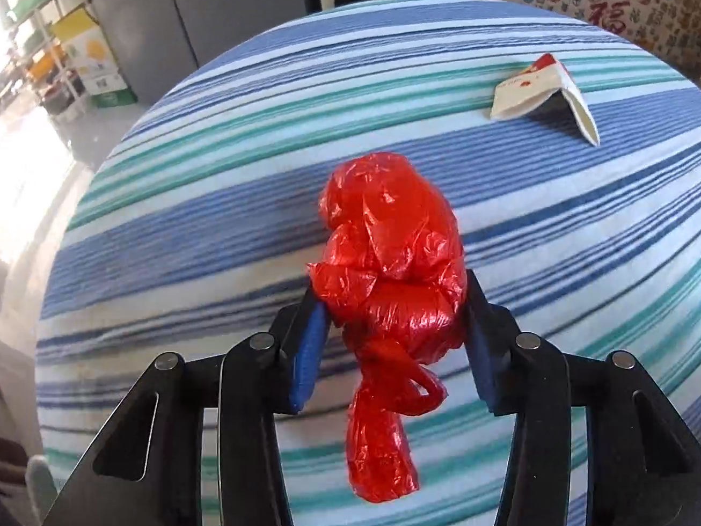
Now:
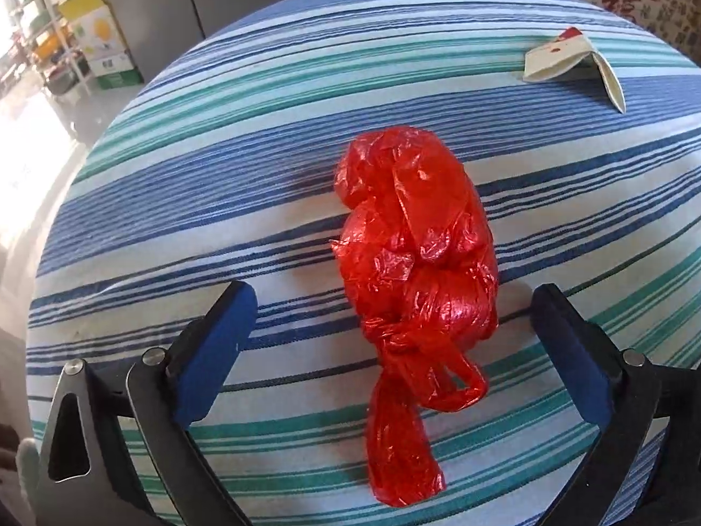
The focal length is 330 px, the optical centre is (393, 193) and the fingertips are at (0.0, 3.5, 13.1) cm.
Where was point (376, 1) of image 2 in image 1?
[348, 34]
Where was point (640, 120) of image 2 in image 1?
[614, 152]
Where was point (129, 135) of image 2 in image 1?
[114, 185]
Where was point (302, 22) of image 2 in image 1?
[274, 62]
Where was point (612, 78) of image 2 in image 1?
[583, 112]
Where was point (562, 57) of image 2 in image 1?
[530, 94]
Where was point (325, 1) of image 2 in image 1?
[298, 35]
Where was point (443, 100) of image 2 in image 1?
[406, 148]
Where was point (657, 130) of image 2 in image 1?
[632, 161]
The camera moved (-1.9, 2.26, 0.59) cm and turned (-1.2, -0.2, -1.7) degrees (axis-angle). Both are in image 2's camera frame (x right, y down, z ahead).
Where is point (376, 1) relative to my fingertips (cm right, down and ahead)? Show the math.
Match in image 1: (348, 34)
Lens distortion: too large to triangulate
Depth by eye ≈ 25.7 cm
Right of the camera ≈ -1.5 cm
Down from the camera ≈ -17.0 cm
From the fingertips = (right, down, depth) − fingertips = (-1.5, -17.0, 25.7) − (0.0, 3.5, 13.1) = (-1.5, -20.5, 12.6) cm
If I closed now, would that point be between the fingertips? no
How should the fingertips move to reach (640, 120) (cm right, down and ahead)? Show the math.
Match in image 1: (614, 152)
Lens distortion: too large to triangulate
Depth by eye ≈ 17.1 cm
Right of the camera ≈ 16.4 cm
Down from the camera ≈ -4.9 cm
From the fingertips = (right, down, depth) − fingertips = (16.4, -4.9, 17.1) − (0.0, 3.5, 13.1) = (16.4, -8.4, 4.0) cm
If I closed now, would that point be between the fingertips? no
